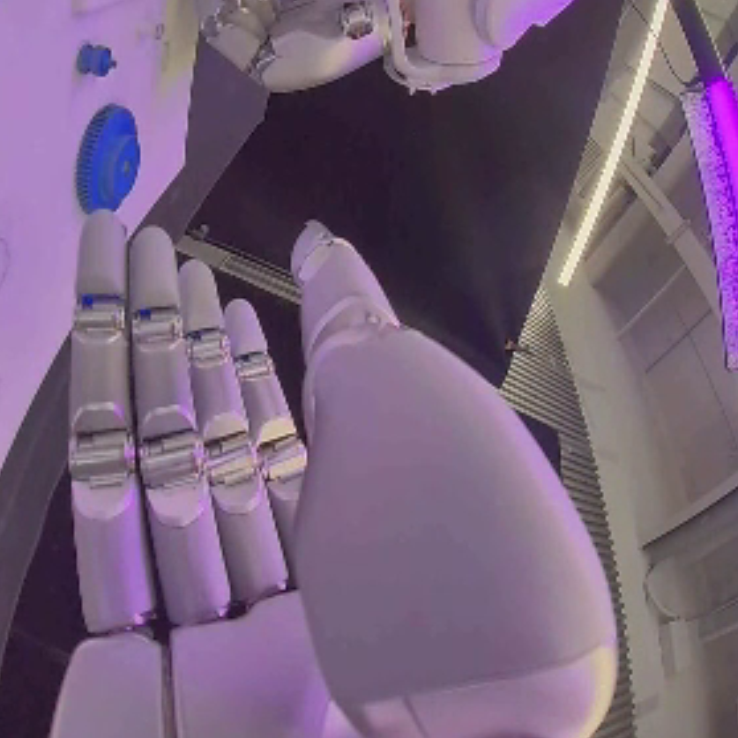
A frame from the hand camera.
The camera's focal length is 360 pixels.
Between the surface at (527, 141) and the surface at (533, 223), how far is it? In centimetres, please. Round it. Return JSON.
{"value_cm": 24}
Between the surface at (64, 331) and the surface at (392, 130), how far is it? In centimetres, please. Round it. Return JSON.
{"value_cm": 106}
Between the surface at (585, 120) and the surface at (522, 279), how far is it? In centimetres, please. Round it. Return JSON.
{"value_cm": 56}
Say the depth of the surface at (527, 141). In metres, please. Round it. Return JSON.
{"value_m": 1.10}
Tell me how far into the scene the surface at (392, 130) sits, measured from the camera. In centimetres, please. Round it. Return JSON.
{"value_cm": 104}
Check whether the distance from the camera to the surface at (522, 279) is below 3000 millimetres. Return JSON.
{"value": true}
